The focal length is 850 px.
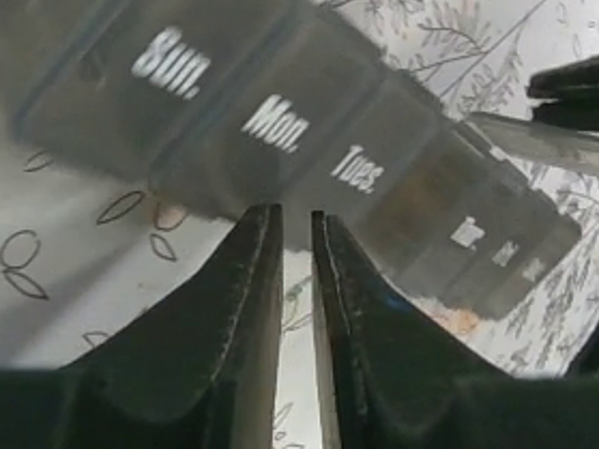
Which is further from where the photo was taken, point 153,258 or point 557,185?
point 557,185

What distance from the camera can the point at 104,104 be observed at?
0.109 meters

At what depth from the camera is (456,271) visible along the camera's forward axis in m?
0.208

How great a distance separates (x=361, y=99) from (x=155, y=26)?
4.7 cm

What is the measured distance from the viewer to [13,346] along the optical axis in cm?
13.9

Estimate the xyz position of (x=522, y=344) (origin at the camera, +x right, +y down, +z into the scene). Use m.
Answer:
(0.091, 0.048, 0.349)

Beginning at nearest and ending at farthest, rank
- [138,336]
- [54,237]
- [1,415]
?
[1,415], [138,336], [54,237]

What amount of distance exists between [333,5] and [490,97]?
3.59 inches

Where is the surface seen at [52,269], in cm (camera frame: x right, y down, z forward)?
(-4.1, 0.7, 14.1)

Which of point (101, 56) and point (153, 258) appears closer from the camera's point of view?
point (101, 56)

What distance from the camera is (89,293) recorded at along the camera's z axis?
0.149 metres

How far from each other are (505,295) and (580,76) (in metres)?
0.086

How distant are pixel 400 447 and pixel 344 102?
3.92 inches

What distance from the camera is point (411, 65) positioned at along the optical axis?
211 millimetres

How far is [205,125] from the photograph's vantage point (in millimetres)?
123

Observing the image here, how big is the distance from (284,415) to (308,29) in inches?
4.69

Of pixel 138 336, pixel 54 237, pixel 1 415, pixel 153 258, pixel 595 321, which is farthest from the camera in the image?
pixel 595 321

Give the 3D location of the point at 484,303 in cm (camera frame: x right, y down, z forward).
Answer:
(4.9, 2.1, 22.7)

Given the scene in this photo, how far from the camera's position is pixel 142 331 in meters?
0.092

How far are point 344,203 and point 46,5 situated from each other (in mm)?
71

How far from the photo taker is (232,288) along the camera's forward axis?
10.5 centimetres

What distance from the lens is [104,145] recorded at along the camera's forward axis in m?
0.113
